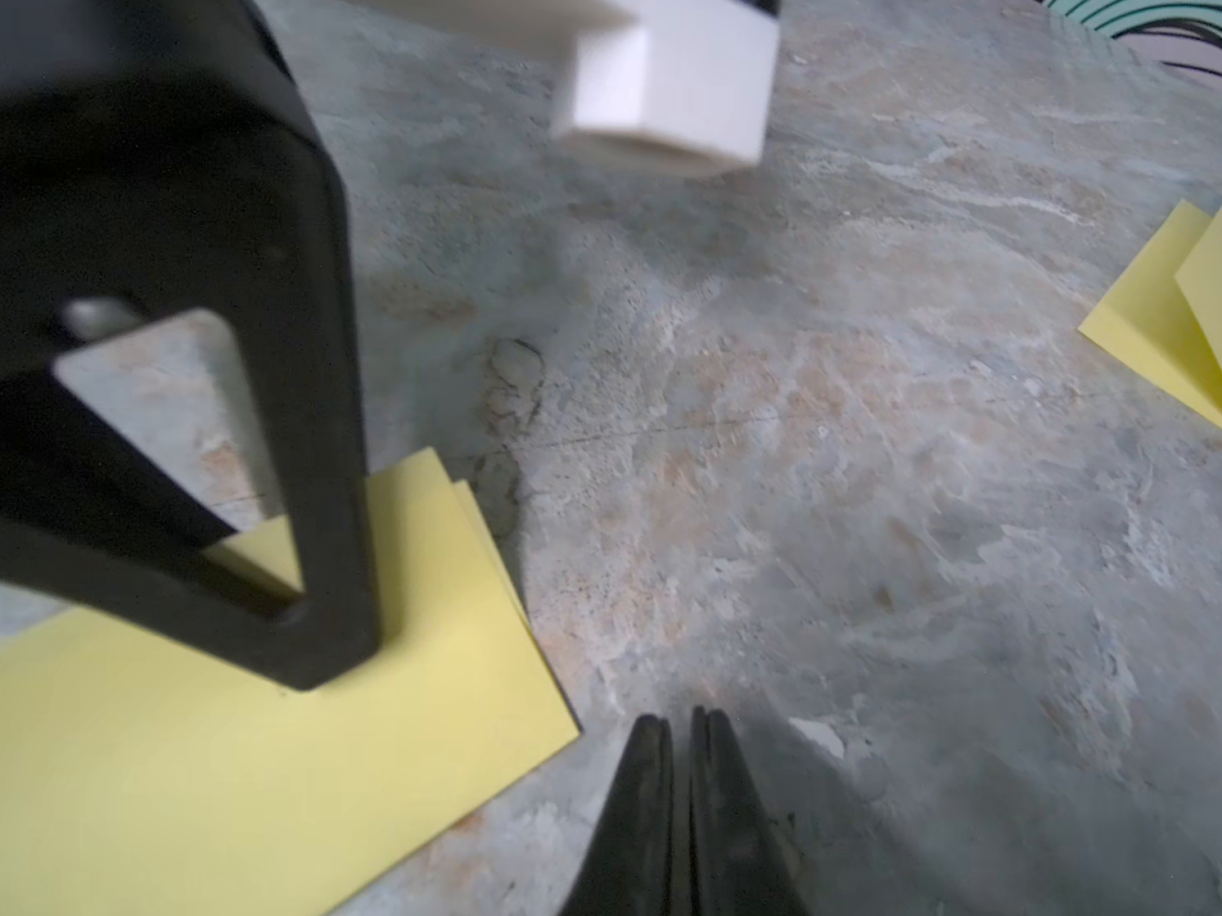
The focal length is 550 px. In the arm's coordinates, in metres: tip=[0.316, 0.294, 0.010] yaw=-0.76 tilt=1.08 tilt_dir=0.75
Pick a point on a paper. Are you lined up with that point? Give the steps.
Paper: pixel (168, 764)
Going straight down, the gripper lands at: (669, 760)
Offset right in the picture ≈ -0.084 m
Offset up in the picture ≈ -0.001 m
Picture right, in the arm's axes = (cos(yaw), sin(yaw)) = (cos(-0.76), sin(-0.76)) = (0.725, -0.689)
Picture up, in the arm's axes = (-sin(yaw), cos(yaw)) = (0.689, 0.725)
Move = offset right * picture right + offset up * picture up = -0.084 * (0.725, -0.689) + (-0.001) * (0.689, 0.725) = (-0.062, 0.057) m
New position = tip + move = (0.316, 0.294) + (-0.062, 0.057) = (0.254, 0.351) m
Distance to move = sqrt((-0.062)^2 + 0.057^2) = 0.084 m
Lined up (within 0.02 m)? 0.084 >= 0.02, so no
